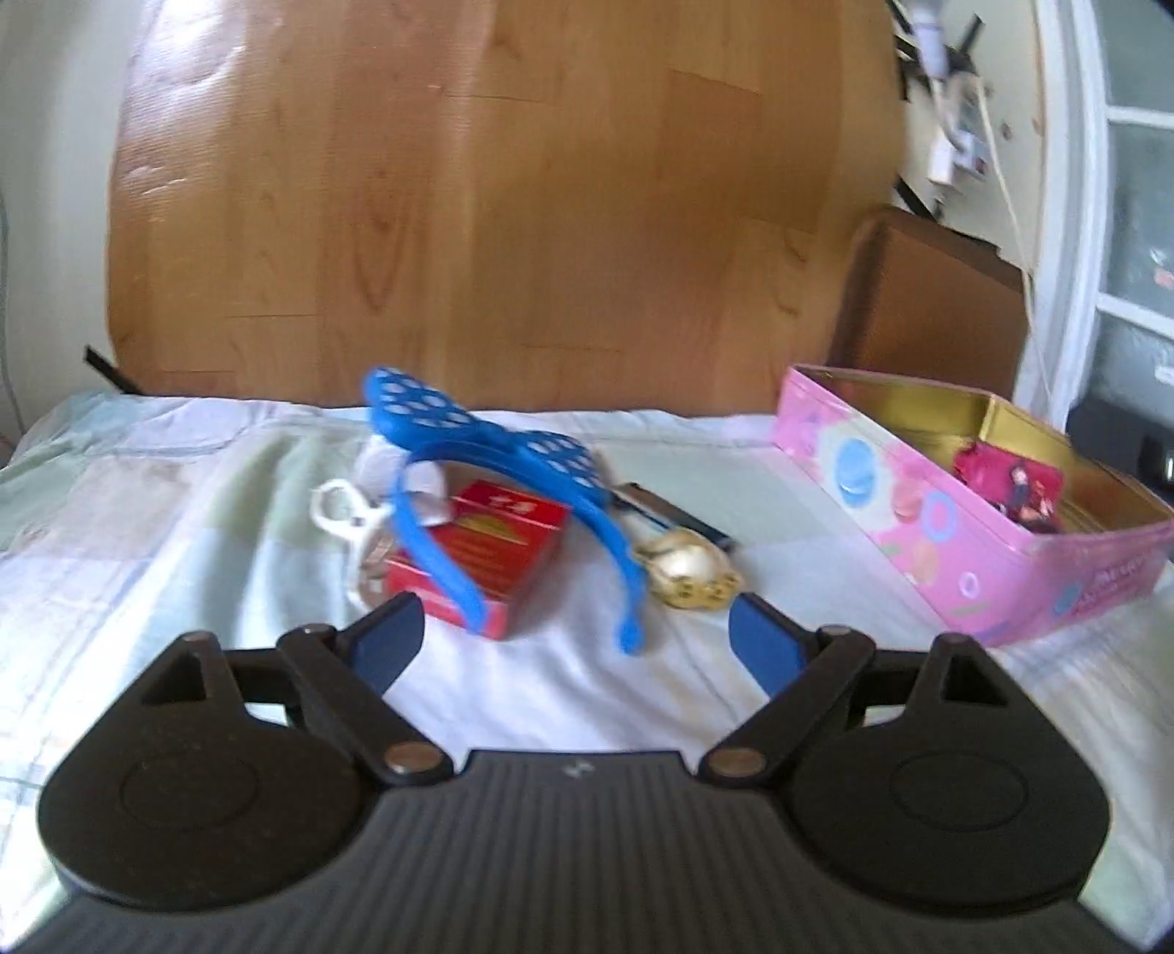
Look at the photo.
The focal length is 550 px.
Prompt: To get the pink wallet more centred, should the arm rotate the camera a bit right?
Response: yes

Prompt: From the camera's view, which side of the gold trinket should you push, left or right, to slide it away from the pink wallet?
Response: right

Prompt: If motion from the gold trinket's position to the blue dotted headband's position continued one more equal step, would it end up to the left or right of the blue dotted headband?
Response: left

